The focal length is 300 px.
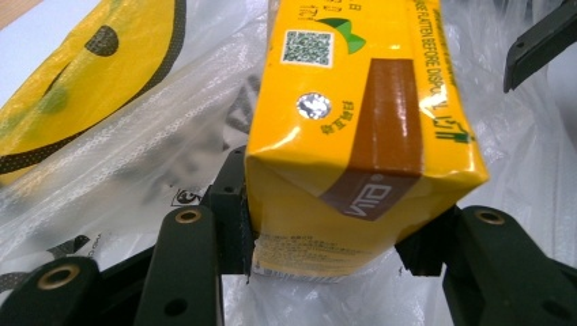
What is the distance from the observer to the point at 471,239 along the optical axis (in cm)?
6.6

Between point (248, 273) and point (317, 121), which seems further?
point (248, 273)

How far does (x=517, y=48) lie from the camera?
140mm

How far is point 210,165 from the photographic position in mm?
149

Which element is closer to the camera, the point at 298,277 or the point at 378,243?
the point at 378,243

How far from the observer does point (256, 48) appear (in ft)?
0.461

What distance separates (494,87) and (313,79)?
0.219m

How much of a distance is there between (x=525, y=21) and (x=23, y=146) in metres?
0.365

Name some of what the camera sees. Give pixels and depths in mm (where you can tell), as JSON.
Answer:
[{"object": "clear plastic bag", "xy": [136, 156]}, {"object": "yellow drink carton", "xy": [354, 122], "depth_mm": 58}]

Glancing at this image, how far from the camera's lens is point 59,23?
19.8 centimetres

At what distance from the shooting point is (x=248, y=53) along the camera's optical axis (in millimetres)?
140

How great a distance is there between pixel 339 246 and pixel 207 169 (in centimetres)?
8.6

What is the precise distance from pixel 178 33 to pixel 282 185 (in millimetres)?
105

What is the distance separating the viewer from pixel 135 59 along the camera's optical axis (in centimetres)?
12.0

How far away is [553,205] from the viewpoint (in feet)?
0.581

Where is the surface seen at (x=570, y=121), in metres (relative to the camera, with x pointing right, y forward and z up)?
(0.204, 0.212, 0.030)

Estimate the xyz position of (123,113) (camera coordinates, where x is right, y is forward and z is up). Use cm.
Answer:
(-6.5, 11.6, 2.0)

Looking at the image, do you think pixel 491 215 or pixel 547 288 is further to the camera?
pixel 491 215
